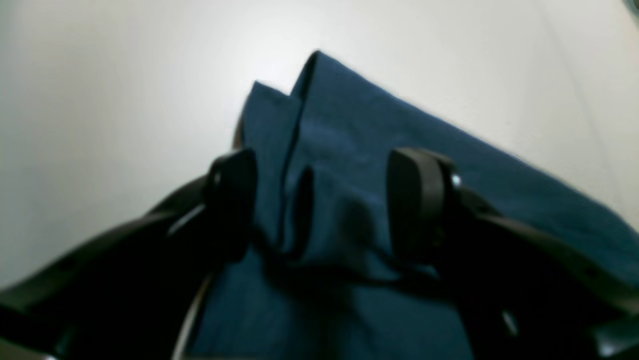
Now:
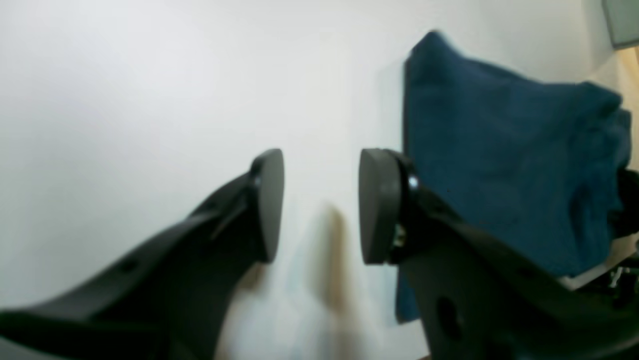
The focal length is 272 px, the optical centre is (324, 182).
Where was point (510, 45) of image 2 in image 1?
[617, 181]
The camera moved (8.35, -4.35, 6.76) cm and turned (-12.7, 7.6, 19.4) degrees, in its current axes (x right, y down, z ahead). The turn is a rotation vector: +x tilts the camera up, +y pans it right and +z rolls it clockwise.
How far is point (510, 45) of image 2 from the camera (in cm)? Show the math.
In image 1: (617, 181)
Lens distortion: too large to triangulate
Estimated depth ≈ 24.7 cm
